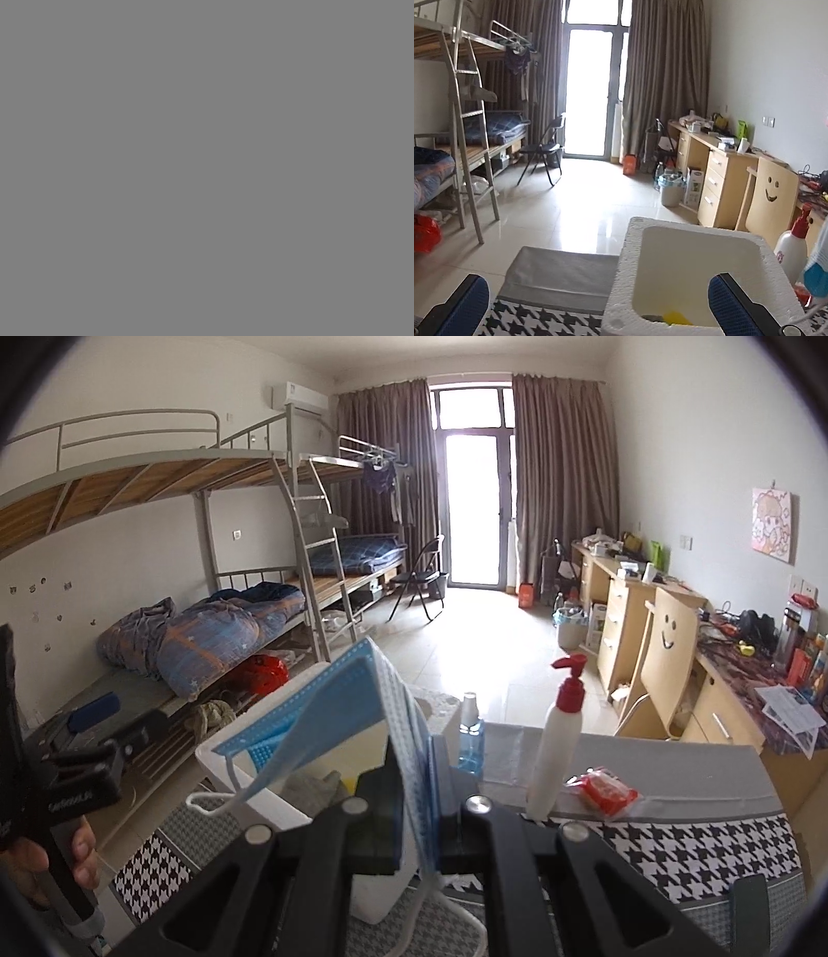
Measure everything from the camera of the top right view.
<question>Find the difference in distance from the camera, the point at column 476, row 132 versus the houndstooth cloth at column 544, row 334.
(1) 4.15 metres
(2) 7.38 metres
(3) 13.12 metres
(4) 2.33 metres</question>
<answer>4</answer>
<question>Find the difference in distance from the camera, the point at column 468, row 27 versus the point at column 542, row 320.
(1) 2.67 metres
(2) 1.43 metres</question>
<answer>1</answer>
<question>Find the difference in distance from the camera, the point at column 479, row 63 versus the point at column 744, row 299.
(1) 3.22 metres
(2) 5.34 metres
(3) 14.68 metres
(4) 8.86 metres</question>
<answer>1</answer>
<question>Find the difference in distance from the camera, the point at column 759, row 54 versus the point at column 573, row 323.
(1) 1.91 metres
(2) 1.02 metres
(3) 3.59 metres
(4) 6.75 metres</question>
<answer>1</answer>
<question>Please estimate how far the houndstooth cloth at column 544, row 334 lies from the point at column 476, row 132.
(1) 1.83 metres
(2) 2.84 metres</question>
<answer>2</answer>
